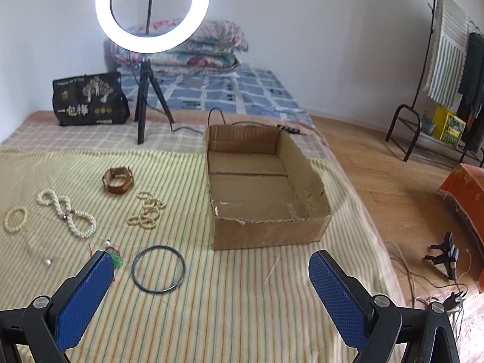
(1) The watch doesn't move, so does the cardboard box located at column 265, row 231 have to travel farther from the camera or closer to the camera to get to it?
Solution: Farther.
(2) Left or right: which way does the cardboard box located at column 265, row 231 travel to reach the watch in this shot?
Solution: Left.
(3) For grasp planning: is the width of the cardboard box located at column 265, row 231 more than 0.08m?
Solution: Yes.
